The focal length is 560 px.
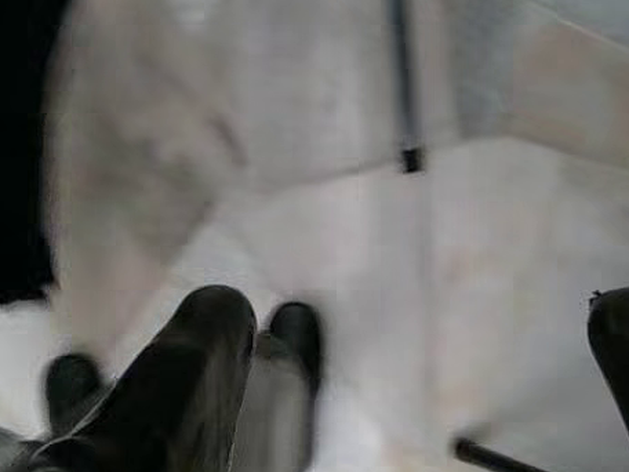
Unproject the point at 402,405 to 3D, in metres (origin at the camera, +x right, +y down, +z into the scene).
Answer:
(0.100, 0.192, 0.623)

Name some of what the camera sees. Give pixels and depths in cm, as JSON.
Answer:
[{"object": "marble floor", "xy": [351, 185], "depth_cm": 63.8}]

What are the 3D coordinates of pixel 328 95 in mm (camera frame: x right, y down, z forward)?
(17, -159, 644)

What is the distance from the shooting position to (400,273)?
24.85 inches

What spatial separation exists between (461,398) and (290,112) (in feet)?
1.242

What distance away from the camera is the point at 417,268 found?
24.82 inches

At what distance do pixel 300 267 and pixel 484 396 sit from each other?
0.841 ft

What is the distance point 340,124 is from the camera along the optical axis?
0.642 m

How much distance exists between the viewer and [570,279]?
62.2 centimetres

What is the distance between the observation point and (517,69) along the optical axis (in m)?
0.635

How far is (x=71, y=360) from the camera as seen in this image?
25.08 inches

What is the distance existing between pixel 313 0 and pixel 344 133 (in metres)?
0.156

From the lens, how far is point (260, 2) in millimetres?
654

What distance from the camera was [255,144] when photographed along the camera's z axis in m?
0.648

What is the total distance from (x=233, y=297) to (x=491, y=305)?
1.869 feet
